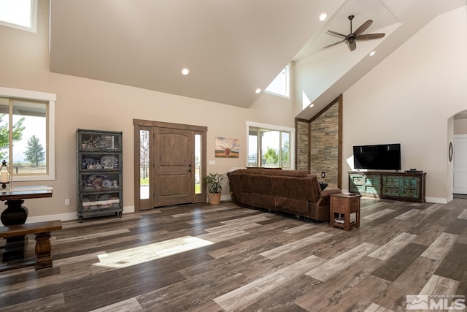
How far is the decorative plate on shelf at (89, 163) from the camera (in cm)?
481.2
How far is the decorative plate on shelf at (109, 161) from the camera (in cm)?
502.3
